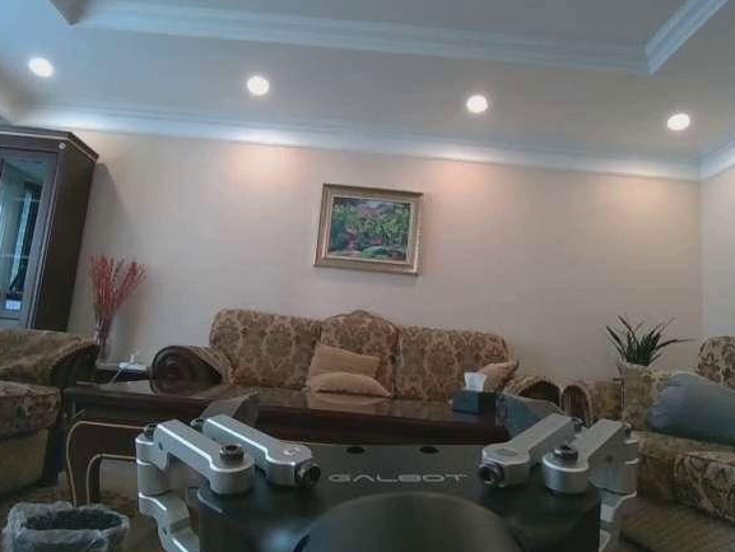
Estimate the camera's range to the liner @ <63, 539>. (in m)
0.96
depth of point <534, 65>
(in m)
3.07
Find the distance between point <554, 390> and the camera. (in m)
2.72
